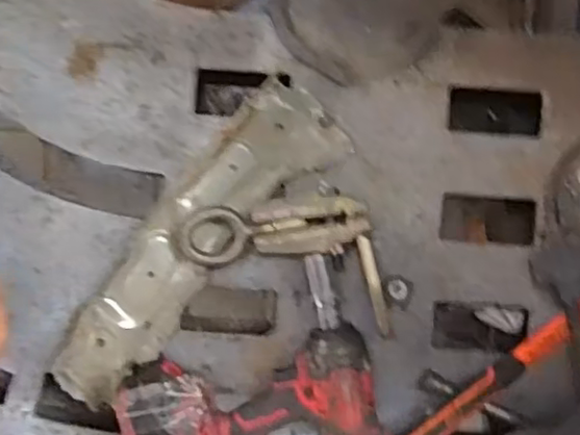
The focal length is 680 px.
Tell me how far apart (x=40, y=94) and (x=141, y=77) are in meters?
0.117

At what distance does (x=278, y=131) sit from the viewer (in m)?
0.767

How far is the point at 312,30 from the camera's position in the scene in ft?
2.471

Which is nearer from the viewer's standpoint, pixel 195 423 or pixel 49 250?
pixel 195 423

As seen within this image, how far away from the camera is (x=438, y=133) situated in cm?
78.2

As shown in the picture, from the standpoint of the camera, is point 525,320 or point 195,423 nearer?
point 195,423

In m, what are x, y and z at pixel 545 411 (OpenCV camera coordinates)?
(0.285, 0.217, 0.776)

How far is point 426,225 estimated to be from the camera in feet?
2.566

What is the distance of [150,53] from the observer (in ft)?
2.532

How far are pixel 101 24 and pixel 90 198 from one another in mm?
604

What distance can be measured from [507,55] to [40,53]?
53.0 centimetres

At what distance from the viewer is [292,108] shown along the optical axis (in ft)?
2.512

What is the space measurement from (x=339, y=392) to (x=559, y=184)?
0.356 meters

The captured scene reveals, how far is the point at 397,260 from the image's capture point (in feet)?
2.569

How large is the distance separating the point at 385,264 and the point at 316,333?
124mm

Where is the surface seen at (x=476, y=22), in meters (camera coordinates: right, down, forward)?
(0.214, -0.224, 0.793)

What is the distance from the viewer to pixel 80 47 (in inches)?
30.42

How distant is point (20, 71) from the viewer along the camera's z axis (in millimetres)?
766

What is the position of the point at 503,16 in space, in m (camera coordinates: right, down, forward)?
(0.248, -0.235, 0.806)

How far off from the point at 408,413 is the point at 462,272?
0.568ft
